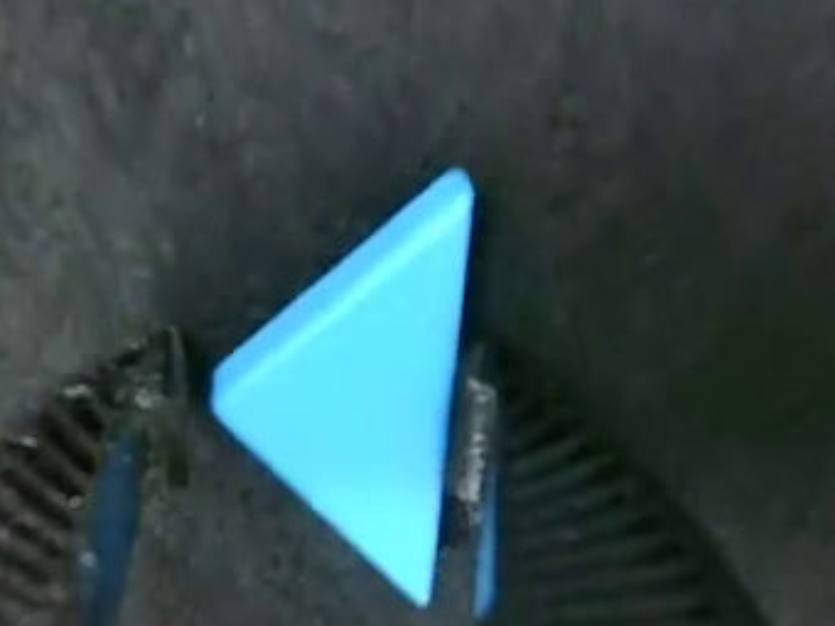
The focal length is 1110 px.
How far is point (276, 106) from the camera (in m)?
0.111
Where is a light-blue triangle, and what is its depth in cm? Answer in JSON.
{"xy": [335, 394], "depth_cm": 11.7}
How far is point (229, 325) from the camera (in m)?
0.120
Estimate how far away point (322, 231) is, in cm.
11.5
